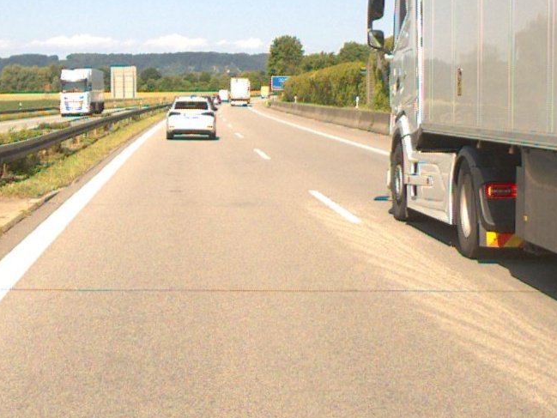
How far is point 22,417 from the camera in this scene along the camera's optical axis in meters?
6.58

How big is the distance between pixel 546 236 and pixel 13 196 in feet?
30.0

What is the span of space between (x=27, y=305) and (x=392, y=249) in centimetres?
484

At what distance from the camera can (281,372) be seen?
773 centimetres

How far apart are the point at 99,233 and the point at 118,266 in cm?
290

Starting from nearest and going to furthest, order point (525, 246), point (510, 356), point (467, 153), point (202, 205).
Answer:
point (510, 356)
point (525, 246)
point (467, 153)
point (202, 205)

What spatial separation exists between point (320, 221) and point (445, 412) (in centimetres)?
997

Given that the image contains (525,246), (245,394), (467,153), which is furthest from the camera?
(467,153)

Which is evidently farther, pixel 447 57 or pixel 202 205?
pixel 202 205

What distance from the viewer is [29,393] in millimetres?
7221

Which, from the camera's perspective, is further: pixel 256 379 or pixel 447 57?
pixel 447 57

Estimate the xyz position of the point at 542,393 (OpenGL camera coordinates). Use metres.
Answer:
(1.36, -0.90, -7.32)

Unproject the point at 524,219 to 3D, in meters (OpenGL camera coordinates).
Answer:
(2.11, -0.08, -12.07)

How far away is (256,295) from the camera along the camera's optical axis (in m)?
10.5

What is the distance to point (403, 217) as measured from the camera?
57.0 ft

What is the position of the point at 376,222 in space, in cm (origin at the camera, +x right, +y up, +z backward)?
(116, -15, -1670)

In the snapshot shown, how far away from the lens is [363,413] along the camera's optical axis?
6.75 metres

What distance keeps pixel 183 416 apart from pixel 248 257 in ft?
20.9

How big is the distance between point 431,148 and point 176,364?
327 inches

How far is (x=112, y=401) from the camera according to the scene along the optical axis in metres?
6.91

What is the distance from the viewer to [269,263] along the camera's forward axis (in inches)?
495

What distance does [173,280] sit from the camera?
11.4 metres

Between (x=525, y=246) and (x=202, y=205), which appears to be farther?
(x=202, y=205)
